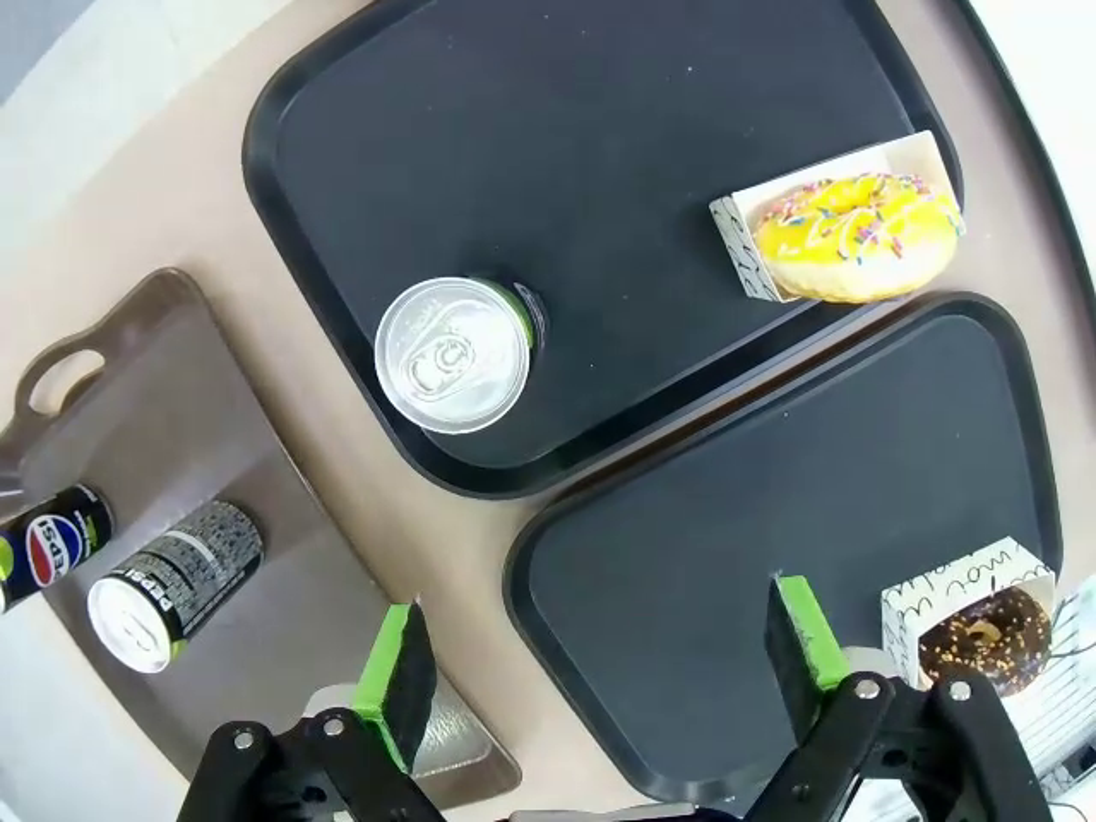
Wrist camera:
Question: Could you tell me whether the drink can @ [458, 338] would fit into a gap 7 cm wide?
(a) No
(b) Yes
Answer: b

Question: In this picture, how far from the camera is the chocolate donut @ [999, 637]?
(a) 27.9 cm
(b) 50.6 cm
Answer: a

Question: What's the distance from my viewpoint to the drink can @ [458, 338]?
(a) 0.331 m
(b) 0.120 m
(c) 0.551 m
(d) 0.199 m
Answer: d

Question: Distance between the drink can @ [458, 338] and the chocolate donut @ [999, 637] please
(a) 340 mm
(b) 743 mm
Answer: a

